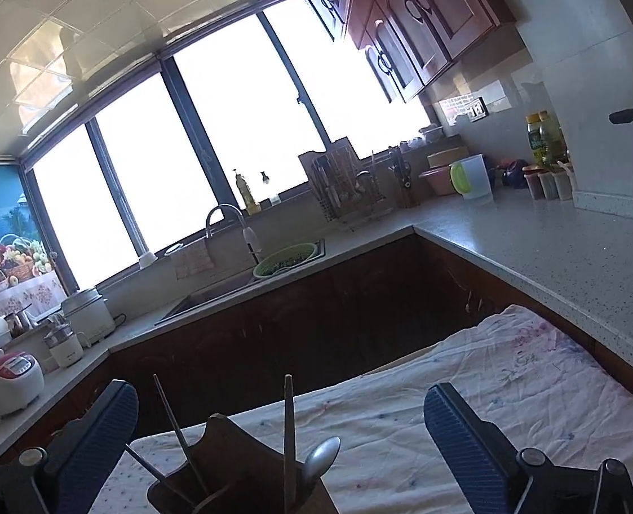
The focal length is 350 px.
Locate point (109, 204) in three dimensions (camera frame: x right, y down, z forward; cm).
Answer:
(-134.0, -36.7, 197.2)

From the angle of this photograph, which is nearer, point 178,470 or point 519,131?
point 178,470

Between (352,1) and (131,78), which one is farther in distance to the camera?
(131,78)

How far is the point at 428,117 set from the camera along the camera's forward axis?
1830mm

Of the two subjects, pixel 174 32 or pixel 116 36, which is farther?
pixel 174 32

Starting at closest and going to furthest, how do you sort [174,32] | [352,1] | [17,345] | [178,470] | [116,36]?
[178,470], [352,1], [17,345], [116,36], [174,32]

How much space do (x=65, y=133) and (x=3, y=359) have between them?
1.661m

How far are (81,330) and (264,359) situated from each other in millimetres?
1073

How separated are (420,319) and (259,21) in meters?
1.899

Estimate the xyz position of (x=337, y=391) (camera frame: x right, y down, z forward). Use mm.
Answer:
(36, 207, 508)

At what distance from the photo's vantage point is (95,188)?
195.0cm

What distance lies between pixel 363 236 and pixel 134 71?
177.5 centimetres

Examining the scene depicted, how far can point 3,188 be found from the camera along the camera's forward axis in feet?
5.295

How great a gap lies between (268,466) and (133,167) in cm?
219.5

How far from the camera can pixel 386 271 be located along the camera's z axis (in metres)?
1.273

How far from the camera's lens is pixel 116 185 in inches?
76.82

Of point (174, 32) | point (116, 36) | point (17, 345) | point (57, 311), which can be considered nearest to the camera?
point (17, 345)

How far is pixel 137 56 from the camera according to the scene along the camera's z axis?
173.3 cm

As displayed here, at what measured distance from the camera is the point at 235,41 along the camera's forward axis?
179.6 centimetres

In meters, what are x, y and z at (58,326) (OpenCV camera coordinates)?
(-1.252, 0.323, 1.333)

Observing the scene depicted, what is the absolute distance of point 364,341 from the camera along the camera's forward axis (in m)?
1.329

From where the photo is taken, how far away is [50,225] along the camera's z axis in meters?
1.966

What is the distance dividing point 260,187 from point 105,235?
113.2 cm
